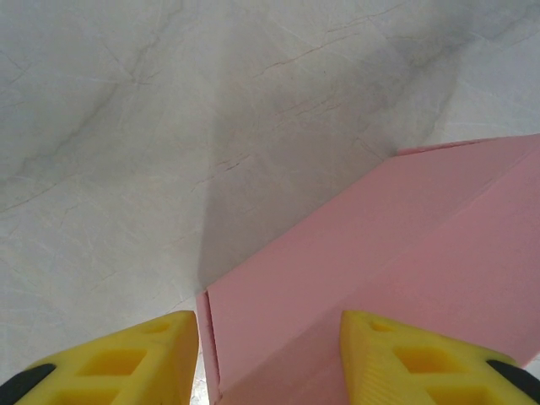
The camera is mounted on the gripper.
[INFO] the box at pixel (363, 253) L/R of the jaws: Right.
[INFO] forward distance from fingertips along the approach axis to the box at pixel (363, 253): 2.6 cm.
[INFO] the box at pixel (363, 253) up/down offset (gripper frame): Up: 0.8 cm.
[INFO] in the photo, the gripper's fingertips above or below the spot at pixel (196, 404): Above.
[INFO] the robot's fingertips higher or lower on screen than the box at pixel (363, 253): Lower.
